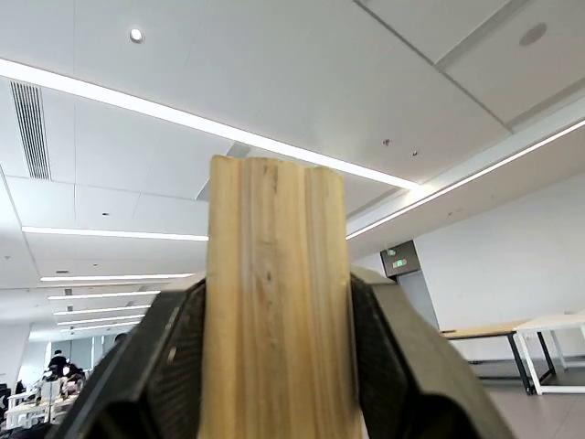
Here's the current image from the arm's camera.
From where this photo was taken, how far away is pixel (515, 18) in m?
1.507 meters.

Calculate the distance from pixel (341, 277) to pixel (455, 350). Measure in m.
0.033 meters.

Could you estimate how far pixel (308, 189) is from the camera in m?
0.088 meters.

